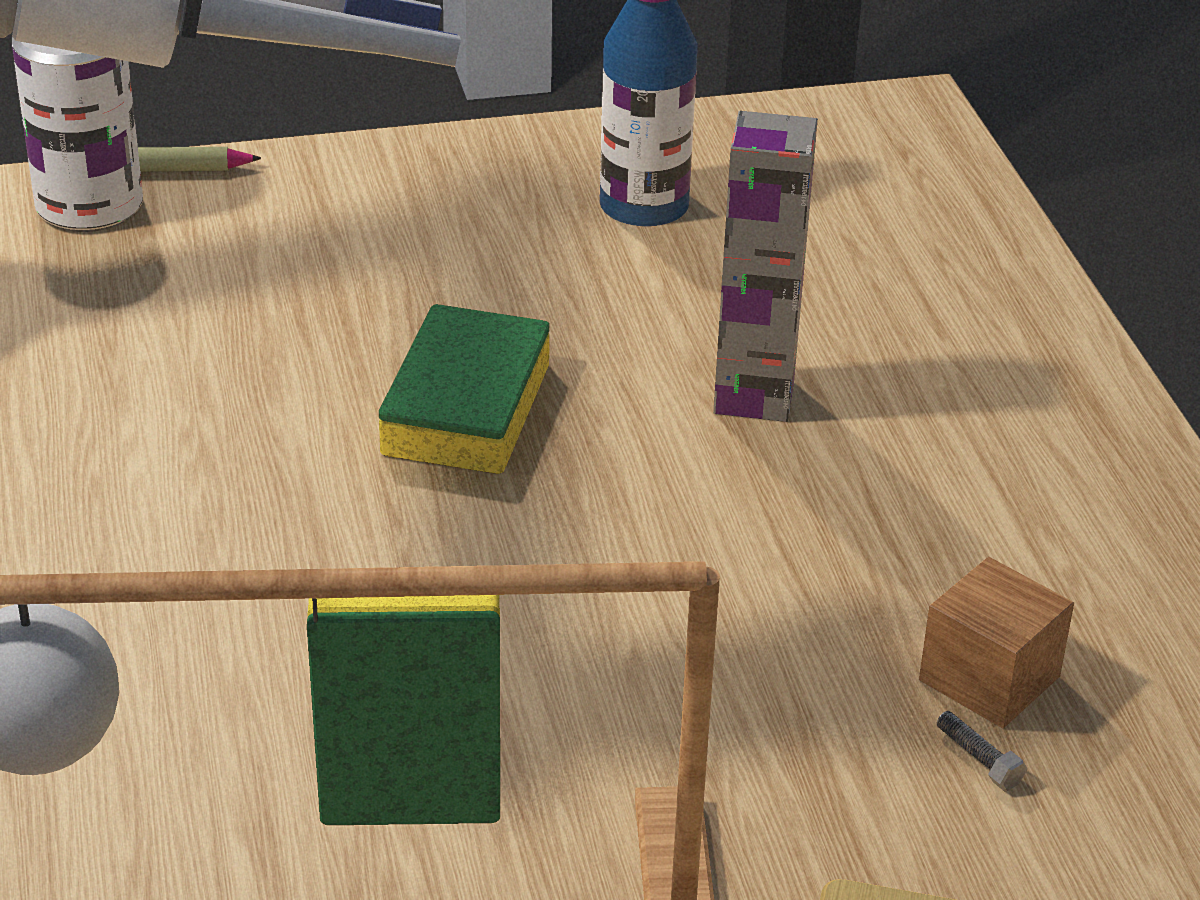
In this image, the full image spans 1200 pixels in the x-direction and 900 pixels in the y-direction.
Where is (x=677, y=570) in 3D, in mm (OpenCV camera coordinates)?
(30, 46, 926)

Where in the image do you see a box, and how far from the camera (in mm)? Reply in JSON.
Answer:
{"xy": [763, 264], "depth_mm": 1290}

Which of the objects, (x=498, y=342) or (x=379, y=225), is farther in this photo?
(x=379, y=225)

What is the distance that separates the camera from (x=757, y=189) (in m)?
1.262

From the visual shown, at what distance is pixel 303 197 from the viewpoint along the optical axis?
1.523 m

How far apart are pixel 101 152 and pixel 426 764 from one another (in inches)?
23.79

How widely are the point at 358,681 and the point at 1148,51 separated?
2696 millimetres

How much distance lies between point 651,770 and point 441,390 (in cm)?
27.8

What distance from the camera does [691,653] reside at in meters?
0.950

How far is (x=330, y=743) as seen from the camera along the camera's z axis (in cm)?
97.4

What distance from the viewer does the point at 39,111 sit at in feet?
4.705

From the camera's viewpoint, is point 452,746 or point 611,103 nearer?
point 452,746

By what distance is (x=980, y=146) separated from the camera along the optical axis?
1.591 metres

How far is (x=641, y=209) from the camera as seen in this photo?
149.8 centimetres

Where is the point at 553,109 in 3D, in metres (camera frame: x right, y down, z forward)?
(-0.062, -0.456, 3.256)

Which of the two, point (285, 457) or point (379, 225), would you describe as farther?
point (379, 225)

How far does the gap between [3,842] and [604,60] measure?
0.614m

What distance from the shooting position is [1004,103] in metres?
3.297
